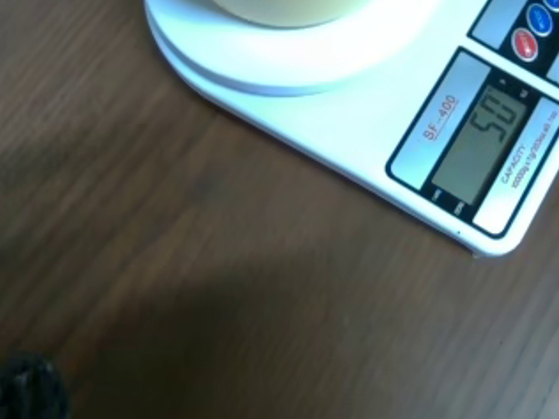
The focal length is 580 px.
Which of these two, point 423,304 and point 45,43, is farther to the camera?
point 45,43

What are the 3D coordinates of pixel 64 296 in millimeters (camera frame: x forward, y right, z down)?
(264, -93, 38)

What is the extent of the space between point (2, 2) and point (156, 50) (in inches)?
3.81

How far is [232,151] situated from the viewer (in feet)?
0.886

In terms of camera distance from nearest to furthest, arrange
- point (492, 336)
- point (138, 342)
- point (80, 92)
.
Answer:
1. point (492, 336)
2. point (138, 342)
3. point (80, 92)

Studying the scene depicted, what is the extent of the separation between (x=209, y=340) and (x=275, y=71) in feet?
0.380

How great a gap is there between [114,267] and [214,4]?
0.124 m

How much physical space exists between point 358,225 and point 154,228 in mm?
91

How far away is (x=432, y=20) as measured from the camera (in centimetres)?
24.7

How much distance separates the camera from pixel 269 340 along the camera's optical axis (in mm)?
242

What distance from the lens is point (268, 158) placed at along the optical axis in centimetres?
26.5

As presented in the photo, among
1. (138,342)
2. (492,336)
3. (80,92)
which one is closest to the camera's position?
(492,336)

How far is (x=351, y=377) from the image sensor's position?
0.758ft

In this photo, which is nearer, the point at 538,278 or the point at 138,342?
the point at 538,278

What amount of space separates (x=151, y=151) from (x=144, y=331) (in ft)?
0.273

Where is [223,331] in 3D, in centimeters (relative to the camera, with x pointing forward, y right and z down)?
(24.6, -2.2, 5.1)

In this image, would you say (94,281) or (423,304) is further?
(94,281)

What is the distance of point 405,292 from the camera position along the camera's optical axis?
23.7cm

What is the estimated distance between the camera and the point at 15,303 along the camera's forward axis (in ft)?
0.877

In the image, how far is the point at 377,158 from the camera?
237 millimetres

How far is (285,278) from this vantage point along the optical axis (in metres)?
0.248

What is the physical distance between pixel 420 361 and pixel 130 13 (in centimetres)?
22.4

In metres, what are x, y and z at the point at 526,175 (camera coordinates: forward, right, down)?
(0.227, 0.102, -0.014)
